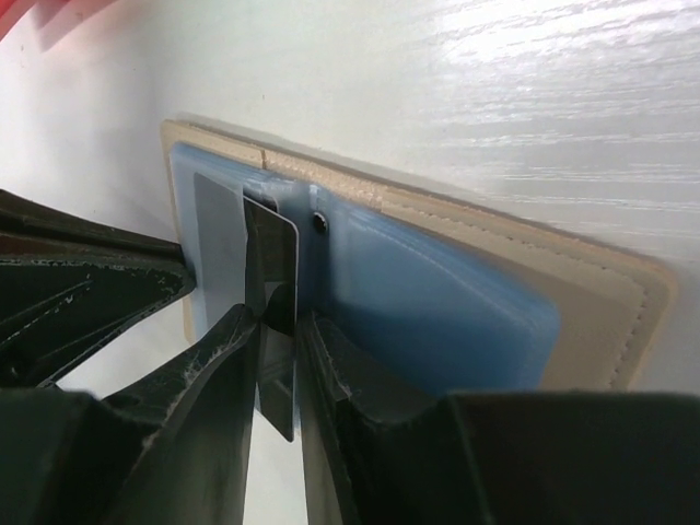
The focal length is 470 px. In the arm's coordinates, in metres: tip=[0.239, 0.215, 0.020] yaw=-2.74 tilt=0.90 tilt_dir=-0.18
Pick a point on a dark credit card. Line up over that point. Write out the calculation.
Dark credit card: pixel (271, 252)
Going straight down, the gripper lands at: (277, 318)
Offset right in the picture ≈ -0.004 m
Offset up in the picture ≈ 0.021 m
Picture right, in the arm's axes = (cos(yaw), sin(yaw)) = (cos(-2.74), sin(-2.74)) = (-0.920, -0.391)
Picture up, in the arm's axes = (-sin(yaw), cos(yaw)) = (0.391, -0.920)
Move = offset right × picture right + offset up × picture up = -0.004 × (-0.920, -0.391) + 0.021 × (0.391, -0.920) = (0.012, -0.018) m
New position = tip + move = (0.239, 0.215) + (0.012, -0.018) = (0.251, 0.197) m
Distance to move = √(0.012² + (-0.018)²) = 0.022 m
Lined up to begin with (within 0.02 m)? 0.022 ≥ 0.02, so no
